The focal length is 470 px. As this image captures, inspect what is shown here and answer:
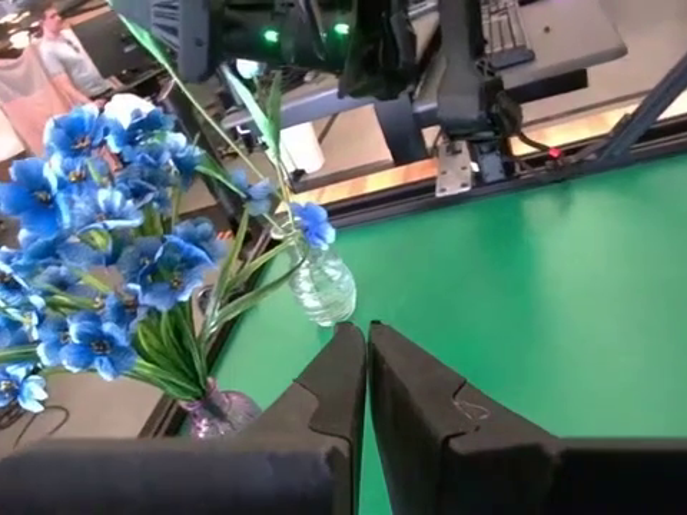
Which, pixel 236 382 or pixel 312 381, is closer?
pixel 312 381

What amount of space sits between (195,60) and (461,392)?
33.6 cm

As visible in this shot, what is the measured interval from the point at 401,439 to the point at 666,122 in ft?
2.29

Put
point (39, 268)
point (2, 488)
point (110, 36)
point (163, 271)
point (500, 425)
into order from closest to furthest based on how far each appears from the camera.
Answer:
point (2, 488) → point (500, 425) → point (39, 268) → point (163, 271) → point (110, 36)

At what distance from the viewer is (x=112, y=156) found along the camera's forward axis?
24.6 centimetres

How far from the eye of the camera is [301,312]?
1.964 ft

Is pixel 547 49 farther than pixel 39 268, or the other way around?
pixel 547 49

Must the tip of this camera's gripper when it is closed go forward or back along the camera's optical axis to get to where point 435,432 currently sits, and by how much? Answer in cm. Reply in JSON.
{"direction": "back", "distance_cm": 5.0}

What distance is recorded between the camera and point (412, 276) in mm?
570

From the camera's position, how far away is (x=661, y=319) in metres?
0.40

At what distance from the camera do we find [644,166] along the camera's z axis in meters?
0.57

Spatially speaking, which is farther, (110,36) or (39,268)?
(110,36)

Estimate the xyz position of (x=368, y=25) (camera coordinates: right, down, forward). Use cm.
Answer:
(2.2, -21.1, 42.3)

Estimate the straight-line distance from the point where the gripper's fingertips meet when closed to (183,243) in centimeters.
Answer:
17.5

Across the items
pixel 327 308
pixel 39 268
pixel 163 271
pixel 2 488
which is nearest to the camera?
pixel 2 488

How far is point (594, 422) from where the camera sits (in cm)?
34.8

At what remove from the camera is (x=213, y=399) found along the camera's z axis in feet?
1.14

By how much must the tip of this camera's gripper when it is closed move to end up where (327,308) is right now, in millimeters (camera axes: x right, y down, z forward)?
(-25, 38, 421)

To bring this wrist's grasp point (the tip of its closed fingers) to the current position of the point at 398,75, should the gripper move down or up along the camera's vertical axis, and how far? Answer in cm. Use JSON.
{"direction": "up", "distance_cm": 19.2}

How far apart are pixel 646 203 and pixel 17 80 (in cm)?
607.2

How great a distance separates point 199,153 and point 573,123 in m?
0.59

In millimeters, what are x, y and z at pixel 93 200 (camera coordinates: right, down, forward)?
(-126, -28, 228)

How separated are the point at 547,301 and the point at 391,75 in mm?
266

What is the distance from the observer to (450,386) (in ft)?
0.24

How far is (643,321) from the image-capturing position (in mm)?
402

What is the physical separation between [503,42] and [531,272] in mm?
604

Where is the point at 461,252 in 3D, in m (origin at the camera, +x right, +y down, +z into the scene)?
(0.143, -0.006, 0.572)
